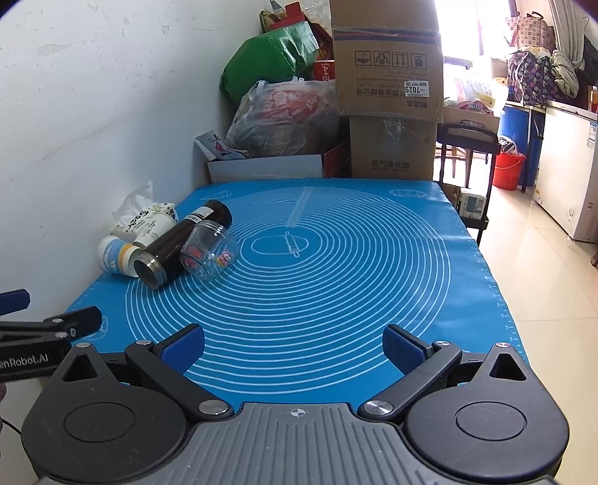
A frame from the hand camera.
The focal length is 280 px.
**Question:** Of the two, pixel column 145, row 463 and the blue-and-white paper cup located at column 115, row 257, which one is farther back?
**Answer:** The blue-and-white paper cup located at column 115, row 257.

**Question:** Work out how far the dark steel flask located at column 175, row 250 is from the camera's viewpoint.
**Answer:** 39.1 centimeters.

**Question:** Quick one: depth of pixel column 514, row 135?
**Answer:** 158.2 centimeters.

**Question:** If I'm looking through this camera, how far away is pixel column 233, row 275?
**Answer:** 40.9 centimeters.

